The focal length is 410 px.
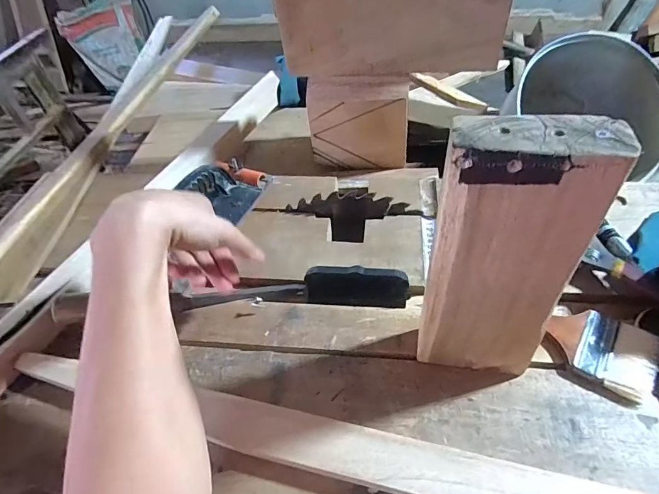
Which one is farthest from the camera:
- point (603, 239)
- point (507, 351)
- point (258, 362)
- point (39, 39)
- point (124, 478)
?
point (39, 39)

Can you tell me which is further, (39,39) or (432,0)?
(39,39)

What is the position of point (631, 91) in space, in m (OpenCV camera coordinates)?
(0.462, -0.238, 0.615)

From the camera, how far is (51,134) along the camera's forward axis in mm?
1555

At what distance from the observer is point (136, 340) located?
0.905 feet

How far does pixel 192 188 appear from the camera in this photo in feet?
1.638

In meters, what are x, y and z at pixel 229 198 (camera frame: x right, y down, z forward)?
(-0.136, -0.066, 0.560)

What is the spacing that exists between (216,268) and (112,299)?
0.134 meters

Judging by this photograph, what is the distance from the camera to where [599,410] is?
35.0cm

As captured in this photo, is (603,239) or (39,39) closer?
(603,239)

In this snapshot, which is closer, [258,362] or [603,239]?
[258,362]

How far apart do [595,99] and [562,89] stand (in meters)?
0.059

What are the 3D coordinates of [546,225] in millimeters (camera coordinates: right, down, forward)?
(134, -13, 250)

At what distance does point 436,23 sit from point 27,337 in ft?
1.868

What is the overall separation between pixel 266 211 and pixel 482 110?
1.380 feet

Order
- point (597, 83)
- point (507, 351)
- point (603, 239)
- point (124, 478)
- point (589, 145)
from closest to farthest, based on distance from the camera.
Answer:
point (589, 145) → point (124, 478) → point (507, 351) → point (603, 239) → point (597, 83)

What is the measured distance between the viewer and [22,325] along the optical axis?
424mm

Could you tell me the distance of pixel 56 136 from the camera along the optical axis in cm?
157.0

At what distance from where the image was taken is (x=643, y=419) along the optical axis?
343mm

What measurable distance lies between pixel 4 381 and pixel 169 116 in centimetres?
56.8

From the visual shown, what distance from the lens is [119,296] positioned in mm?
280

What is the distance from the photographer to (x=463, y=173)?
0.235 metres

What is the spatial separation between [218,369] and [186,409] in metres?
0.117
